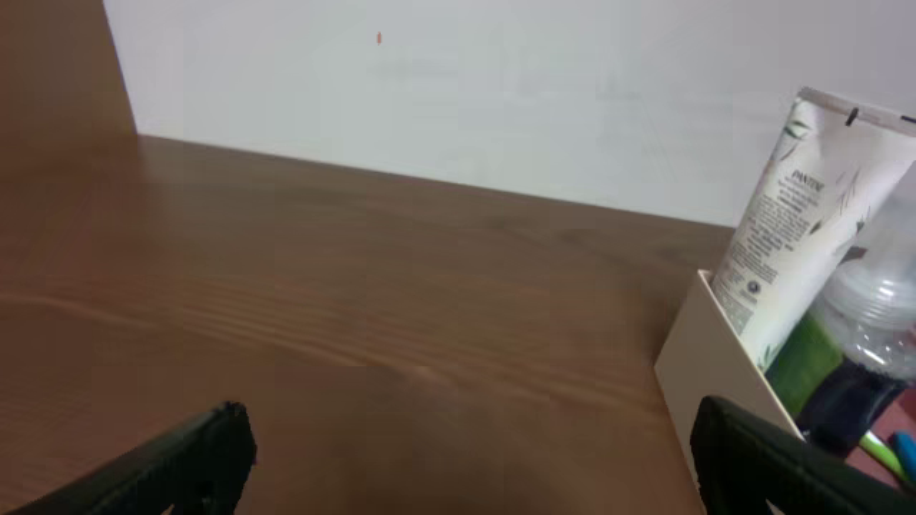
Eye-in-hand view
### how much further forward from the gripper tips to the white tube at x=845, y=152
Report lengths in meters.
Around 0.154 m forward.

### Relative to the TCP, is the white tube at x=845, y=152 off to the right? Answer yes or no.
yes

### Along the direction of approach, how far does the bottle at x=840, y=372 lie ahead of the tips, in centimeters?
12.7 cm ahead.

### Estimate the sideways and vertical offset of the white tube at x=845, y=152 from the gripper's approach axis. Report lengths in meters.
Shift 0.187 m to the right and 0.020 m up.

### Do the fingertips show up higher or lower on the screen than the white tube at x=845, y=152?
The fingertips are lower in the frame.

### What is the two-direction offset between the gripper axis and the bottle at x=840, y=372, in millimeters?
Aligning the claw with the bottle at x=840, y=372 in the end effector's frame takes 206 mm to the right and 93 mm down.

